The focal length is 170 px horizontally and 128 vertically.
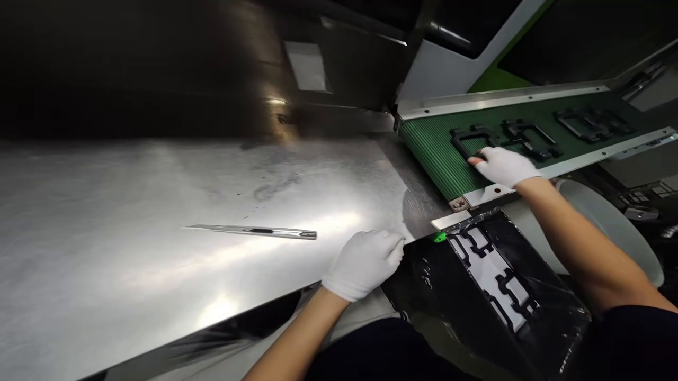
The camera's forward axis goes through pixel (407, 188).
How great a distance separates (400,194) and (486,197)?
0.20 metres

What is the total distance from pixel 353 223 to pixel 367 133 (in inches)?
14.13

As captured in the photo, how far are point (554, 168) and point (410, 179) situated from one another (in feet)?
1.23

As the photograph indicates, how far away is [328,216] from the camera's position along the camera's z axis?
33.2cm

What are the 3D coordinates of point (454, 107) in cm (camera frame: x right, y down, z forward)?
(13.8, -31.8, 50.8)

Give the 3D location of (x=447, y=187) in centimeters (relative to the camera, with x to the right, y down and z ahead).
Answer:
(9.6, -0.4, 41.9)

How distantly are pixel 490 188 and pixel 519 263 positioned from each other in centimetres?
63.0

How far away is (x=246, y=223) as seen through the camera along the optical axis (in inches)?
11.13

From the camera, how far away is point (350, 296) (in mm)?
242

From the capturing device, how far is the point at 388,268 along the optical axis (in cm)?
26.9

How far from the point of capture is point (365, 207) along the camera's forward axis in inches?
14.52

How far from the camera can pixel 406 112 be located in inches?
18.28

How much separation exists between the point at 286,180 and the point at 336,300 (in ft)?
0.94

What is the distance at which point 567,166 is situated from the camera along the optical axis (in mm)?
450

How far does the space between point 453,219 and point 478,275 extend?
473mm

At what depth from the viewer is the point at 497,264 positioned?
763 millimetres

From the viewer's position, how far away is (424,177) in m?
0.49

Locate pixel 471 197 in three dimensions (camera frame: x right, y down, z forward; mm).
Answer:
(137, 23, 375)
